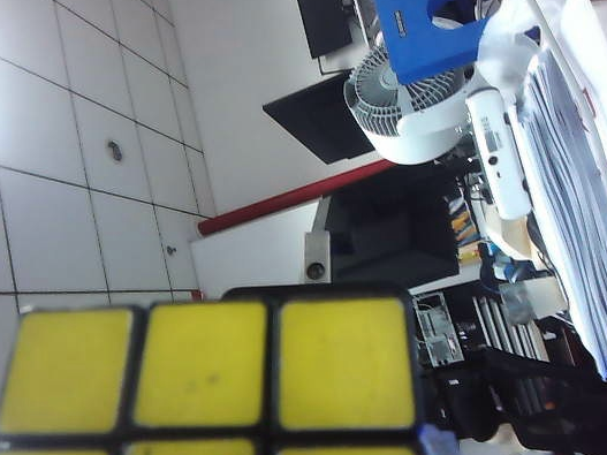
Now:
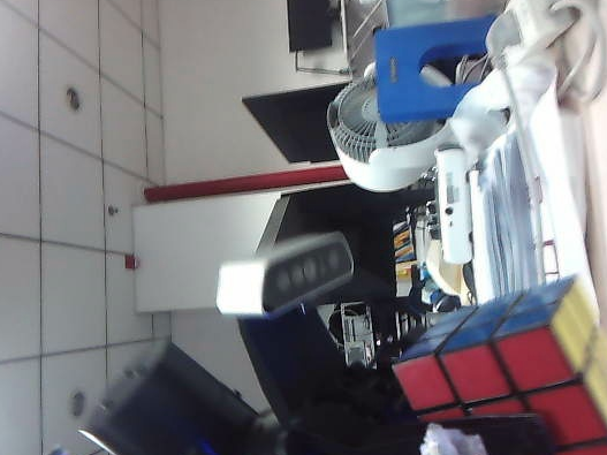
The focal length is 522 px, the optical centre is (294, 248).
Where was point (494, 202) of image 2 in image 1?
[541, 134]
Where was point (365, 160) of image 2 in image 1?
[393, 132]
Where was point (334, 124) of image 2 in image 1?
[353, 103]
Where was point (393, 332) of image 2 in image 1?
[474, 319]
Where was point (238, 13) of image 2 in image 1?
[255, 34]
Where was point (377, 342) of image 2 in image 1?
[459, 333]
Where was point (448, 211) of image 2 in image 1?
[492, 161]
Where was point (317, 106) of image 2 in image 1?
[339, 95]
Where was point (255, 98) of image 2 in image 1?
[274, 103]
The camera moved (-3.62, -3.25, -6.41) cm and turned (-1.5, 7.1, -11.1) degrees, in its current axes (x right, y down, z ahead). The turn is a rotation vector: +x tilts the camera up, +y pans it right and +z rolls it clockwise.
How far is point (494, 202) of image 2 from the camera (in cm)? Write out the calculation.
In image 1: (541, 134)
Lens distortion: small
Without the rotation = (541, 134) rotated by (1.5, -7.1, 11.1) degrees = (485, 167)
Shift in y = 167 − 202 = -35 px
Pixels from centre = 167 − 248 = -81 px
Depth = (focal length × move down − pixels from centre × move ahead) / shift = (522 × (-3.25) − (-81) × (-6.41)) / (-35) = (-1696.5 − 519.21) / (-35) = -2215.71 / (-35) = 63.3 cm
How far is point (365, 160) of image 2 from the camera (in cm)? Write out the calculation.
In image 1: (393, 132)
Lens distortion: small
Without the rotation = (393, 132) rotated by (1.5, -7.1, 11.1) degrees = (349, 135)
Shift in y = 135 − 160 = -25 px
Pixels from centre = 135 − 248 = -113 px
Depth = (focal length × move down − pixels from centre × move ahead) / shift = (522 × (-3.25) − (-113) × (-6.41)) / (-25) = (-1696.5 − 724.33) / (-25) = -2420.83 / (-25) = 96.8 cm
